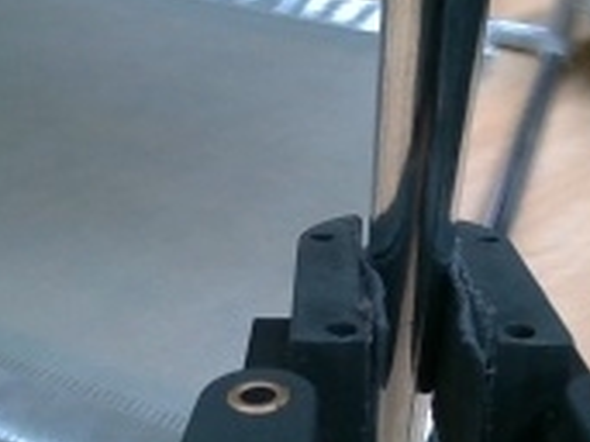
Subtracting the depth of the surface at 70,336 from that of the surface at 198,67 gives 12 centimetres.
Subtracting the depth of the corner post at 433,32 from that of the surface at 295,25 gives 28 centimetres.
Subtracting the depth of the surface at 360,423 from that of the surface at 574,222 gives 16 centimetres.
